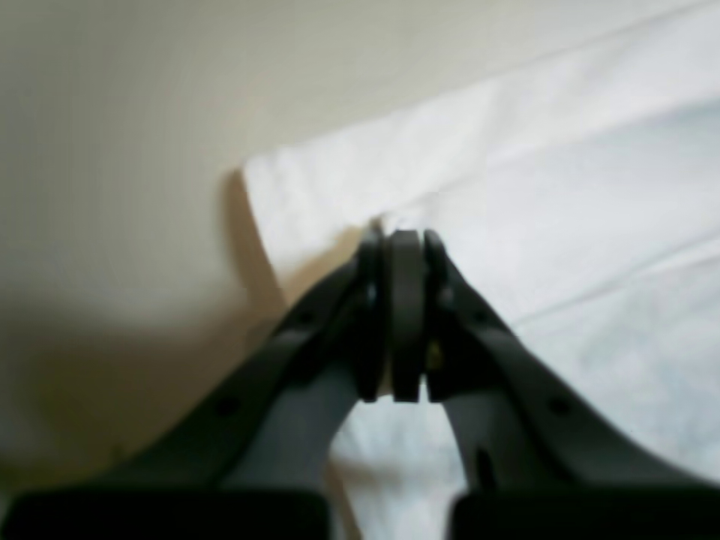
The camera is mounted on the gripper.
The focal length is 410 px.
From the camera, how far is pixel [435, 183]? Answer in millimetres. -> I'd estimate 140mm.
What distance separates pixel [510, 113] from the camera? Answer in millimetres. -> I'd say 140mm.
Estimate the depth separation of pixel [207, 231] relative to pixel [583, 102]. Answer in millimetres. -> Around 39mm, I think.
